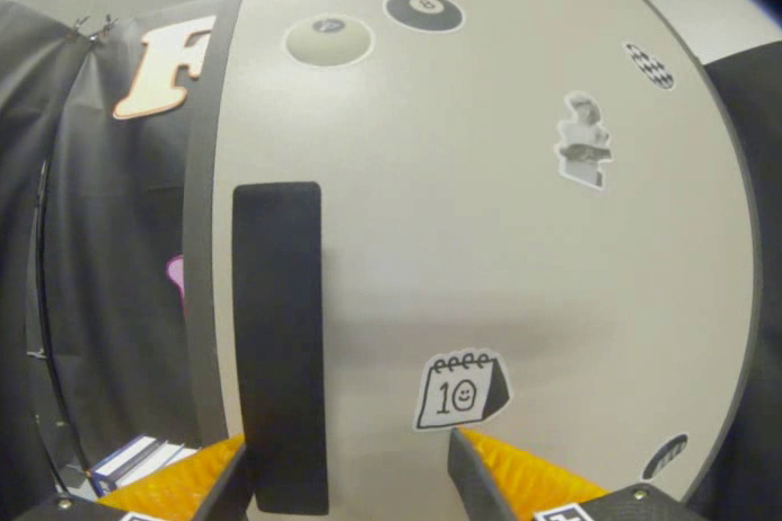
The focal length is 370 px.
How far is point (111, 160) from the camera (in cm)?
58.2
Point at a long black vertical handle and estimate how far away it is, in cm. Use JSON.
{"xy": [273, 208], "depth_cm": 11.3}
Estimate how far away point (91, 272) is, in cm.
59.7
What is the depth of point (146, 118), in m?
0.58
